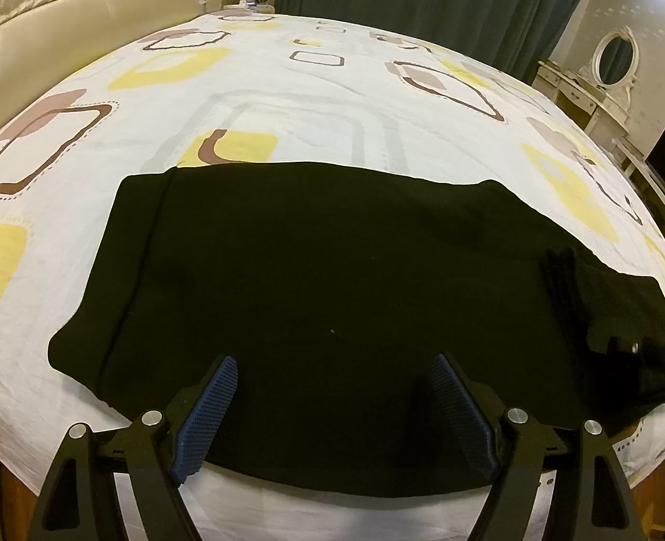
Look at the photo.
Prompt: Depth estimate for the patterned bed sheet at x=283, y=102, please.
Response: Looks like 31.8 cm.

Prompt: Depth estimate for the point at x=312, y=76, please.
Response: Looks like 39.3 cm.

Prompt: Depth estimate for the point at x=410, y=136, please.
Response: Looks like 31.0 cm.

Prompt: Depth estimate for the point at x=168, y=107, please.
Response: Looks like 28.8 cm.

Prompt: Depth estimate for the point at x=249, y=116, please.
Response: Looks like 28.5 cm.

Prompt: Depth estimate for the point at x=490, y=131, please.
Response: Looks like 40.0 cm.

